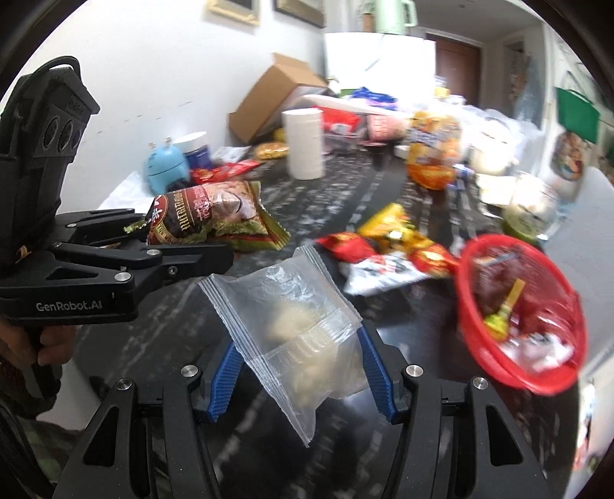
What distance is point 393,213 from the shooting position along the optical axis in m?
0.265

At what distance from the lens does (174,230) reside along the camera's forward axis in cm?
11.4

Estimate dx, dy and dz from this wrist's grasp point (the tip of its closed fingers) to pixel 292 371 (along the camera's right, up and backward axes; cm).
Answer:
(-0.5, -0.9, 3.8)

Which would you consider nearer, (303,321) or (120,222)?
(303,321)

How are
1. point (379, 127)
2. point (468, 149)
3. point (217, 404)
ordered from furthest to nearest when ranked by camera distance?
point (379, 127), point (468, 149), point (217, 404)

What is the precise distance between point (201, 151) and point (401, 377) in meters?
0.520

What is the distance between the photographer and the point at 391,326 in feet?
0.652

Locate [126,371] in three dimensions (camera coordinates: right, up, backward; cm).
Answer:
(-17.6, -10.9, -16.9)

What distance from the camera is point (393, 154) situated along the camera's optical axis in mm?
528

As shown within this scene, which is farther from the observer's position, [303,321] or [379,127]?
[379,127]

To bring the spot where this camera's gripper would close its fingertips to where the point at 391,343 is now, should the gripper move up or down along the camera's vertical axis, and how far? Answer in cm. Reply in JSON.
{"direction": "down", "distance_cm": 3.3}

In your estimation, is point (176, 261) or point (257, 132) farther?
point (257, 132)

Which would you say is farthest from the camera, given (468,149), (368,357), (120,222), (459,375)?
(468,149)

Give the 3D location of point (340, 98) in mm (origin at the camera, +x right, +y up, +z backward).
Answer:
(120, 516, -608)

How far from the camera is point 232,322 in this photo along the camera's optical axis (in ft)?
0.338

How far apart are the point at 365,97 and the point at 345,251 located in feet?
1.930

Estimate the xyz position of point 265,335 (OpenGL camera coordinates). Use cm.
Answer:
(-1.6, -3.2, -10.1)

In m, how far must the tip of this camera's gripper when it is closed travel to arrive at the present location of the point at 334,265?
0.138

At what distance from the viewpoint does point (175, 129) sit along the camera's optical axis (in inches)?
16.30

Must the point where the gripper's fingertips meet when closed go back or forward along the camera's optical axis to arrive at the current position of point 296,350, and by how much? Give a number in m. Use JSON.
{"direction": "back", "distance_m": 0.033}

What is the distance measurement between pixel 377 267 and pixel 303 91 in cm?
52.6

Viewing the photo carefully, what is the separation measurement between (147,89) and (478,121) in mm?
964

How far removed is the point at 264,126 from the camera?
0.544 meters

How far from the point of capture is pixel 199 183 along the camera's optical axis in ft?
1.319

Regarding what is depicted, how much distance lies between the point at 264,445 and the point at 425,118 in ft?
1.596

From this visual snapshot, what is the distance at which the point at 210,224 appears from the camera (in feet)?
0.394

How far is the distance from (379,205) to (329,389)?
0.314 metres
